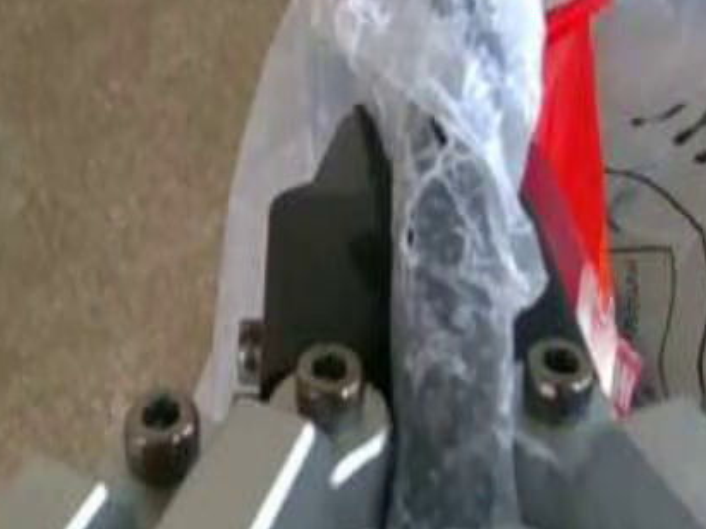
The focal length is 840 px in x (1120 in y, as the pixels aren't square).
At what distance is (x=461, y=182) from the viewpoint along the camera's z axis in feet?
0.35

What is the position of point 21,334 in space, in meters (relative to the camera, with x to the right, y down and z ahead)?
(-0.198, 0.031, 0.493)

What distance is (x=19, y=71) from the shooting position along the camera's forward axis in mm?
550

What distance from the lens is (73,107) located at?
549mm

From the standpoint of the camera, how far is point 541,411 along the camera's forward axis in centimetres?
10.5

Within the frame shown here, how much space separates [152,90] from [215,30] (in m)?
0.06

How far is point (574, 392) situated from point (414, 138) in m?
0.03

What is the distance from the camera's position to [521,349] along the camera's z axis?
112 millimetres

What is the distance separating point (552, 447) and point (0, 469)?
431mm

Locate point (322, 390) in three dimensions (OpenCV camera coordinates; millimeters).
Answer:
(-4, 11, 100)

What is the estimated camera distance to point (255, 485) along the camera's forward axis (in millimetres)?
85

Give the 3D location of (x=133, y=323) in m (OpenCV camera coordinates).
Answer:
(-0.135, 0.027, 0.510)

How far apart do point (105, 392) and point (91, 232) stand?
8.0 centimetres

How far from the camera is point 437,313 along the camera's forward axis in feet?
0.35

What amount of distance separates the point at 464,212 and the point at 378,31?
0.079 ft

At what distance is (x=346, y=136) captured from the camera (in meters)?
0.13

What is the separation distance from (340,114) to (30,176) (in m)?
0.44

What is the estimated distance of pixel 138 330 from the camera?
20.02 inches
